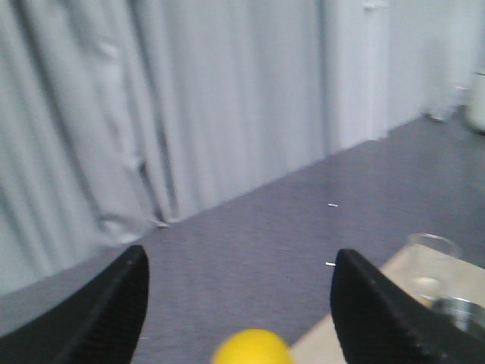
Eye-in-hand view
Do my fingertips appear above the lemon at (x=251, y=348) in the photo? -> yes
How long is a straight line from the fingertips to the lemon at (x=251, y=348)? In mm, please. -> 224
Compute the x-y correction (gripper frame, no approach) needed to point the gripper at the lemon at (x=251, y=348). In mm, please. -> 10 right, 175 down
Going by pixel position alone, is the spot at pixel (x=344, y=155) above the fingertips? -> yes
